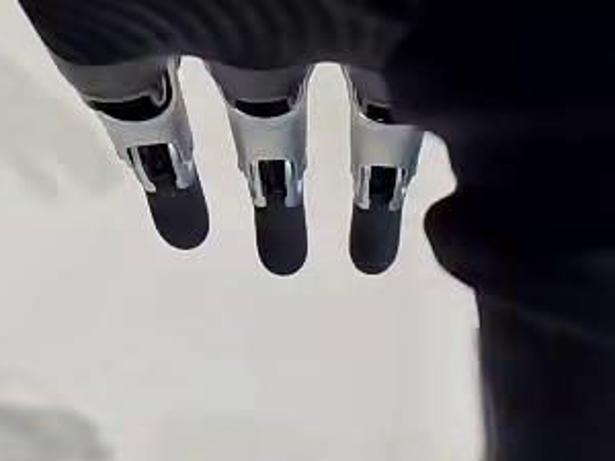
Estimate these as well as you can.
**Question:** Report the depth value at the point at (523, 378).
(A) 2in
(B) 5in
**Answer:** A

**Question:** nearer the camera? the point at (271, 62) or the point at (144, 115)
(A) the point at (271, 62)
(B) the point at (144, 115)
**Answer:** A

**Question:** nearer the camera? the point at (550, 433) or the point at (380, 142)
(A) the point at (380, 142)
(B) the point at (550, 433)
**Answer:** B

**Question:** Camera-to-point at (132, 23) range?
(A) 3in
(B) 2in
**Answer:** A

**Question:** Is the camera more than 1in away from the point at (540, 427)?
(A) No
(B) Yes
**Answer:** B

